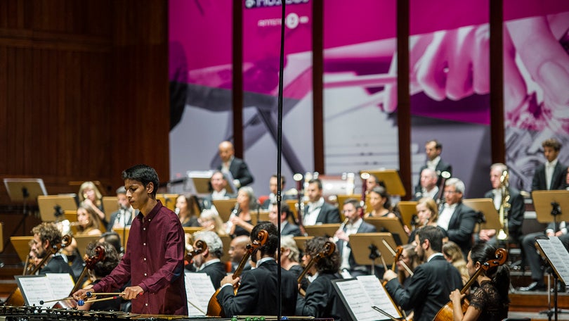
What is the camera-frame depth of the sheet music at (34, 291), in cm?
1087.1
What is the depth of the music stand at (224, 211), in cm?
1764.7
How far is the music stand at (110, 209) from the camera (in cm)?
1945.1
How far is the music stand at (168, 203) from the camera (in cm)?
1838.6
